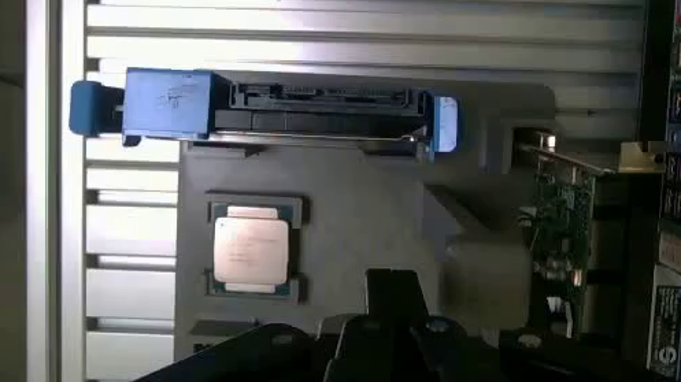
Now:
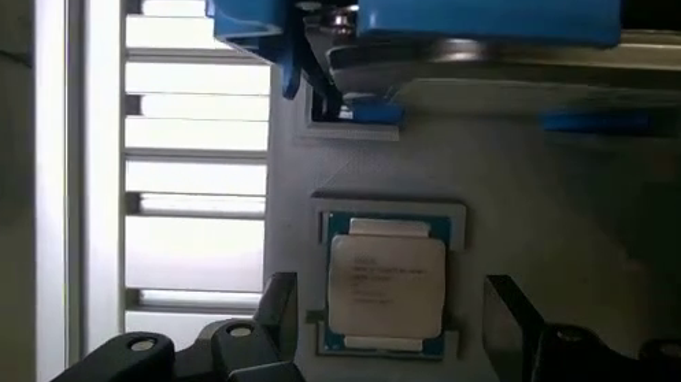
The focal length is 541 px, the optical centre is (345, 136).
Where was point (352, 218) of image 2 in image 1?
[229, 206]
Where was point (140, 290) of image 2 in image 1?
[98, 256]
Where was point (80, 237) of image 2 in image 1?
[56, 219]
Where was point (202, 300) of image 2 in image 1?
[137, 261]
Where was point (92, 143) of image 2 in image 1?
[65, 156]
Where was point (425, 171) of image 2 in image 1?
[280, 176]
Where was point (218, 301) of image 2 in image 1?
[154, 263]
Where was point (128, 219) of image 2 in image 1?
[88, 208]
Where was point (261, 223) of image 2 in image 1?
[175, 210]
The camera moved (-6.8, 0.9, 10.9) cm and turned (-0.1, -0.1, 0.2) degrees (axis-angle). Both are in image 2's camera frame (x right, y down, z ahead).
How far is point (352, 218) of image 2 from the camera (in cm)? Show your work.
In image 1: (229, 206)
Lens distortion: small
Without the rotation = (229, 206) rotated by (0.1, 0.1, -0.2) degrees = (230, 205)
Shift in x = 230 - 352 = -122 px
Pixels from centre = 230 - 345 = -115 px
Depth = (focal length · move right - pixels from centre · move ahead) / shift = (541 · (-6.8) - (-115) · 10.9) / (-122) = (-3678.8 - (-1253.5)) / (-122) = -2425.3 / (-122) = 19.9 cm
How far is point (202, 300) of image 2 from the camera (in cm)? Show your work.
In image 1: (137, 261)
Lens distortion: small
Without the rotation = (137, 261) rotated by (0.1, 0.1, -0.2) degrees = (139, 261)
Shift in x = 139 - 202 = -63 px
Pixels from centre = 139 - 345 = -206 px
Depth = (focal length · move right - pixels from centre · move ahead) / shift = (541 · (-6.8) - (-206) · 10.9) / (-63) = (-3678.8 - (-2245.4)) / (-63) = -1433.4 / (-63) = 22.8 cm
